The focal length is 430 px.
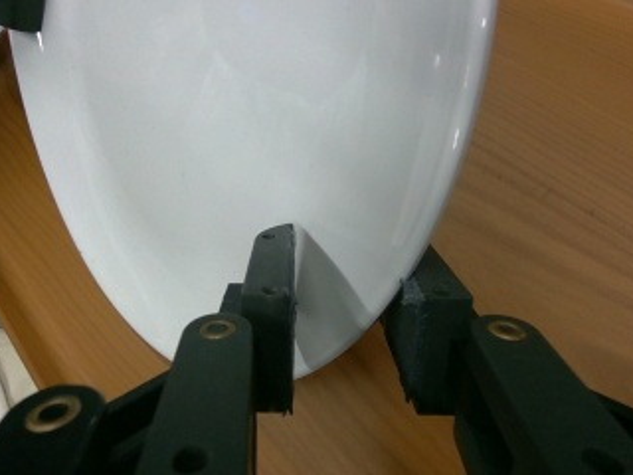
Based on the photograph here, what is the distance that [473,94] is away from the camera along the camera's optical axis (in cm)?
6.5

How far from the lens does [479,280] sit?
143 mm

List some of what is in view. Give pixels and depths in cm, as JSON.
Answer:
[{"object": "plate", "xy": [248, 119], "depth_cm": 12.1}]

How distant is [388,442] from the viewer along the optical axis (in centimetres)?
13.5

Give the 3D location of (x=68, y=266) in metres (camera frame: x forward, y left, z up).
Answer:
(0.190, 0.112, -0.013)

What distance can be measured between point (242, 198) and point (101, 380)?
4.03 inches

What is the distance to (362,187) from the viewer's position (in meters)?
0.087

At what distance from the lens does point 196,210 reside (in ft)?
0.479

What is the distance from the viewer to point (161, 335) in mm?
155

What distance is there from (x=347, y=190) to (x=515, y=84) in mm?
108

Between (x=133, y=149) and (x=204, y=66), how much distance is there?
0.052 m

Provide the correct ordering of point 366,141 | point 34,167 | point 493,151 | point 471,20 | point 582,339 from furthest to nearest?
1. point 34,167
2. point 493,151
3. point 582,339
4. point 366,141
5. point 471,20

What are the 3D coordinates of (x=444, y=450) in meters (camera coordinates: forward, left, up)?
(0.130, -0.038, -0.064)

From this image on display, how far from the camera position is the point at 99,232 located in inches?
6.75

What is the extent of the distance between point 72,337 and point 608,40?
0.239 meters

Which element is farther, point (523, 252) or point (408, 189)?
point (523, 252)

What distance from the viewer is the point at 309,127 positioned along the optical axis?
0.098m

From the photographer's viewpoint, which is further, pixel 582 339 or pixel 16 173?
pixel 16 173
